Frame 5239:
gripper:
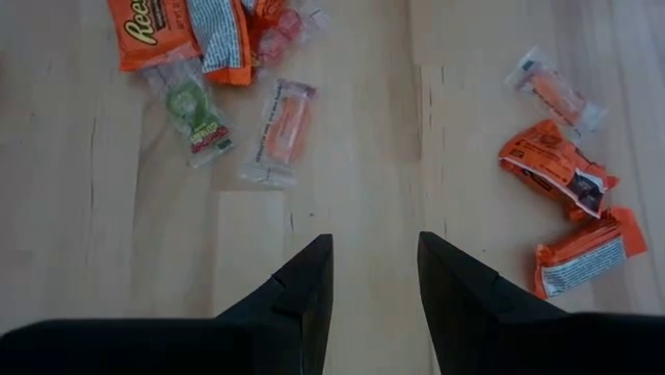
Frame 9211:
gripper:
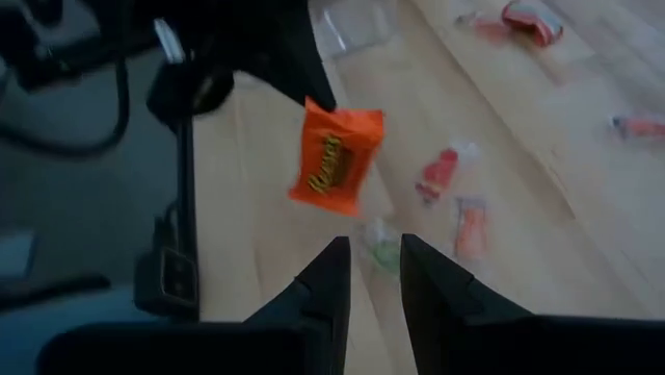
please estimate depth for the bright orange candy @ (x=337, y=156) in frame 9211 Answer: 21 cm.
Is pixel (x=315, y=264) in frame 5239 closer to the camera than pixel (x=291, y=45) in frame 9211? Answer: Yes.
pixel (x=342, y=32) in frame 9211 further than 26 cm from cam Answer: Yes.
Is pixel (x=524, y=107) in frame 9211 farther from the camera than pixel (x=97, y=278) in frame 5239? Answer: Yes.
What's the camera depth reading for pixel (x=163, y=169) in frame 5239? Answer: 21 cm.
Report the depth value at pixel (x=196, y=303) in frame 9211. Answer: 30 cm.
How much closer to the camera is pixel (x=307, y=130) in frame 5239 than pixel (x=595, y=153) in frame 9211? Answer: 8 cm.
